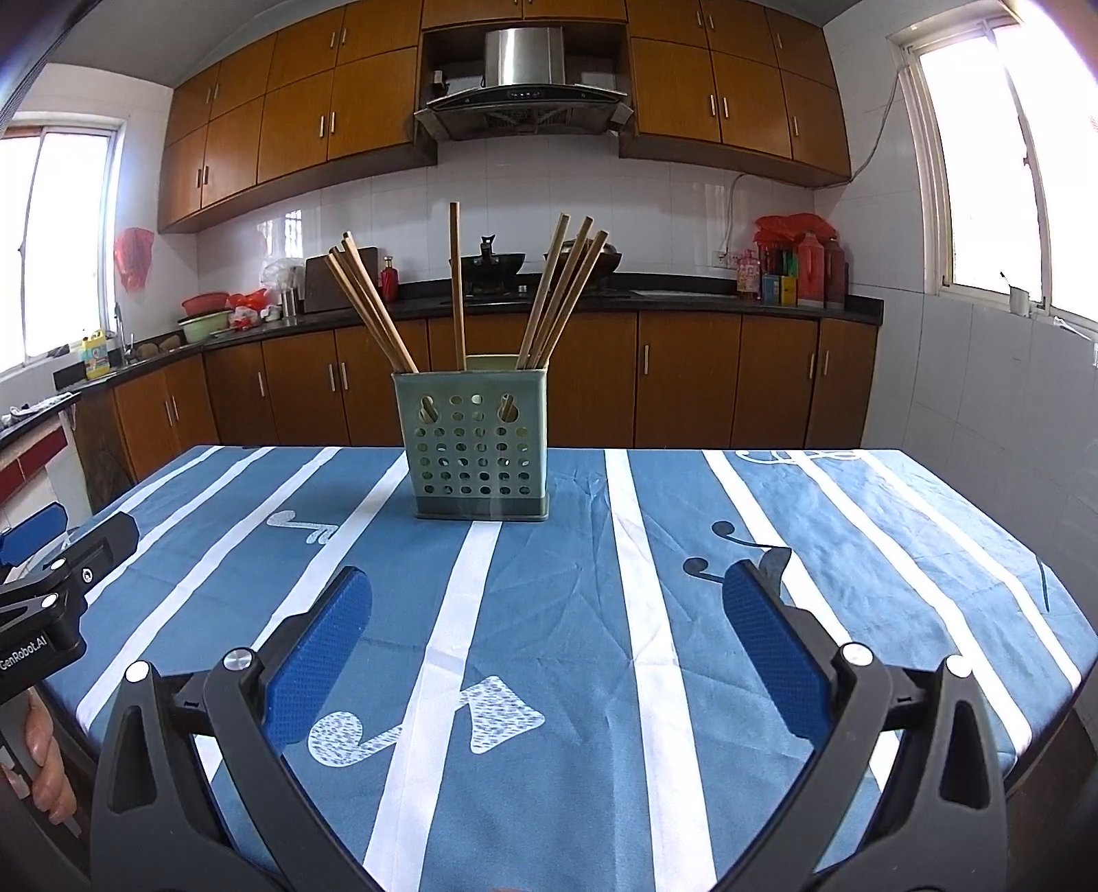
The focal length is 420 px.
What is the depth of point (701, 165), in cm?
170.0
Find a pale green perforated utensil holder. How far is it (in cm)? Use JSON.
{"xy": [474, 444], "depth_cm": 36.6}
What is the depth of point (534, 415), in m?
0.354
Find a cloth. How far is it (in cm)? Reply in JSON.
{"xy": [550, 707], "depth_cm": 20.5}
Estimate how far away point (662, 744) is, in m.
0.178
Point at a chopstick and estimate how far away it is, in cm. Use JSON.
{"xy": [539, 311], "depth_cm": 30.1}
